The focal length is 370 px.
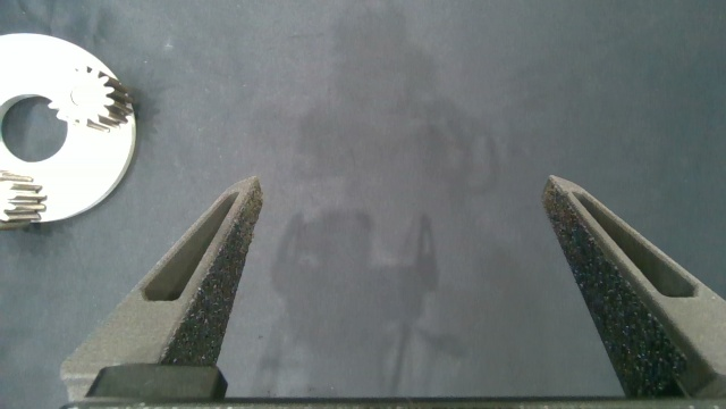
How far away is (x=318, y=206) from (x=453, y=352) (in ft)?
0.531

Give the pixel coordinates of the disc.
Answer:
[57,170]

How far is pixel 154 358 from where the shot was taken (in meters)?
0.065

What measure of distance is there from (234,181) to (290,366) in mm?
152

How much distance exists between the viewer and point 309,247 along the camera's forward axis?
0.292 m

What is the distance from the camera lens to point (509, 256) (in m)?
0.306

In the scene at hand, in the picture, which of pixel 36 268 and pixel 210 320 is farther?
pixel 36 268

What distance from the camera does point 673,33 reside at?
1.071 ft

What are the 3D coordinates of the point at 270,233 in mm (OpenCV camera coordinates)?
(-77, 22, 289)

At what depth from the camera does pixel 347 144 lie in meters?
0.297

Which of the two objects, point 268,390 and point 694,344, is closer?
point 694,344

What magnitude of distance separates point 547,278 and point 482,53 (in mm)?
197

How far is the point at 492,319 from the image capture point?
303 mm

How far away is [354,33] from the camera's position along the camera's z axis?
11.80 inches

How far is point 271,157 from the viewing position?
29.1cm

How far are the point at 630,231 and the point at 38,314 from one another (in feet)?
1.209

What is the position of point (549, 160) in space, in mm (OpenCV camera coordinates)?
(154, -38, 312)

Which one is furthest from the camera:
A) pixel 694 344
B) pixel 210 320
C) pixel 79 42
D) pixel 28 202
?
pixel 79 42
